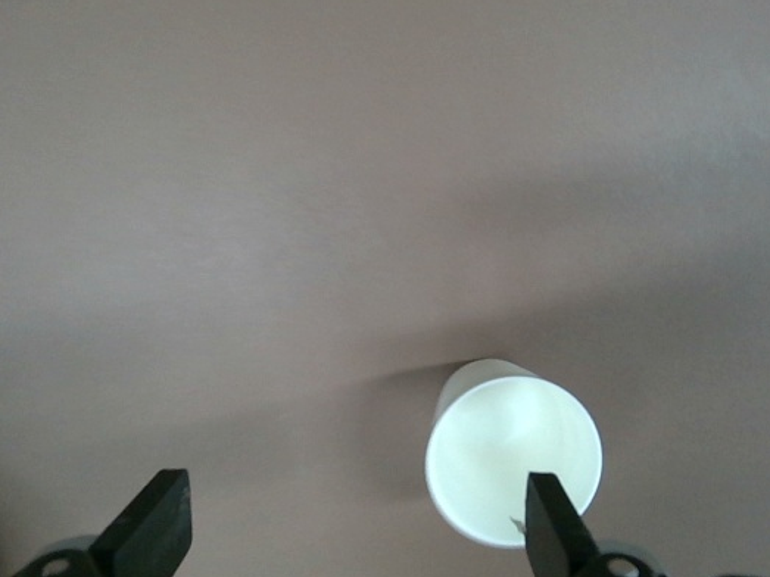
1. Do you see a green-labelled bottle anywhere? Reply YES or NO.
NO.
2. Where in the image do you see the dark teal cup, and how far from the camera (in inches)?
Dark teal cup not visible.
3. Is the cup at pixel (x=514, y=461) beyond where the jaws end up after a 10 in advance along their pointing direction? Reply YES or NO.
NO.
